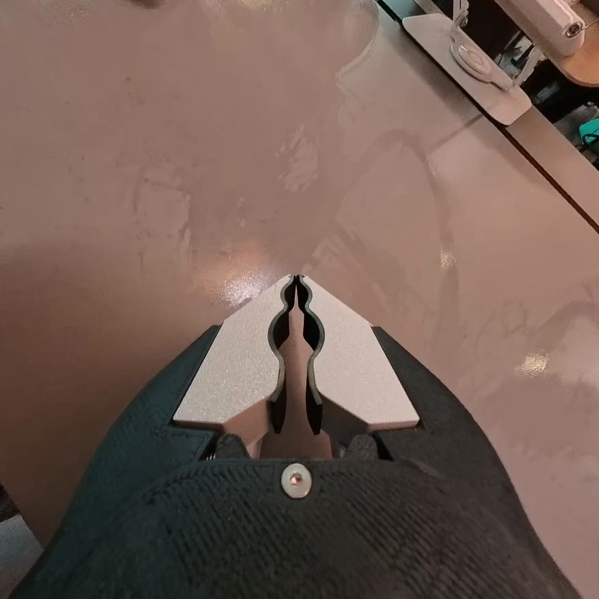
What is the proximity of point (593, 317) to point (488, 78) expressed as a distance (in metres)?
0.389

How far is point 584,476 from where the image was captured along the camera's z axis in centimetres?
20.2

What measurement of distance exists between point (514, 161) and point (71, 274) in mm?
500

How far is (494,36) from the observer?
0.640m

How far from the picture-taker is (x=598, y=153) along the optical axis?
2096mm

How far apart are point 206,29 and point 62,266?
0.262 metres

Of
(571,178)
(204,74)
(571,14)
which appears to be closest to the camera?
(204,74)

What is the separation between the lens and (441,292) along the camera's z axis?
0.730ft

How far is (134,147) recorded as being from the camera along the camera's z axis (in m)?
0.175

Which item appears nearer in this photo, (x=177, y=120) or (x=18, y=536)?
(x=18, y=536)

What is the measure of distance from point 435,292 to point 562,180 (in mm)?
360

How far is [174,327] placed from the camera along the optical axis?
144 mm

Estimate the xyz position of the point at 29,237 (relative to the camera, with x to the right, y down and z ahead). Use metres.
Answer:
(-0.143, -0.033, 0.135)

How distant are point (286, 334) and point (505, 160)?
418 mm

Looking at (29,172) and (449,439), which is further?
(29,172)

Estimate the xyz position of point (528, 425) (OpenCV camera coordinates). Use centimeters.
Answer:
(17.6, 9.7, 20.2)

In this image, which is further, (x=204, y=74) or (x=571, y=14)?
(x=571, y=14)

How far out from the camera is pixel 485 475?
54 millimetres

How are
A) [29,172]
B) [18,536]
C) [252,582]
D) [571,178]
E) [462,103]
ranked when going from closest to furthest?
[252,582] → [18,536] → [29,172] → [462,103] → [571,178]

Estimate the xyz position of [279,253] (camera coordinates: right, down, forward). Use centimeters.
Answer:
(-1.5, -3.2, 18.3)

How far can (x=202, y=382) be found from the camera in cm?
7.3

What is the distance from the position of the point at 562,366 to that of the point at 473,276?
0.113 m

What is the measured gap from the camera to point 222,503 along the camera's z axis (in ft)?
0.151
